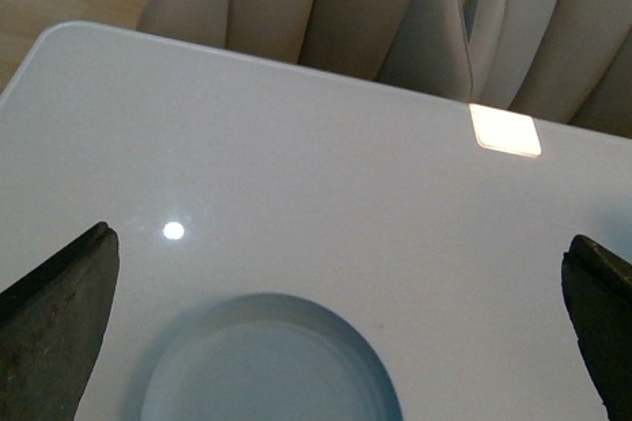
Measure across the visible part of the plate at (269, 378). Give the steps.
Real span: about 18.7 cm
Edge pixels: (152, 372), (385, 372)
Apparent span = 385 - 152 = 233 px
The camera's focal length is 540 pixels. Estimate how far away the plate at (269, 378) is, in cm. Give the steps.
Depth = focal length * real span / apparent span = 540 * 18.7 / 233 = 43.3 cm
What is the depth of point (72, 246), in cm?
9.0
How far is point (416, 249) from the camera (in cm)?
57.8
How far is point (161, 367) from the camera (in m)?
0.420
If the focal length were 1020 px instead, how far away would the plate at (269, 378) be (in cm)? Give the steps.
Depth = focal length * real span / apparent span = 1020 * 18.7 / 233 = 81.9 cm
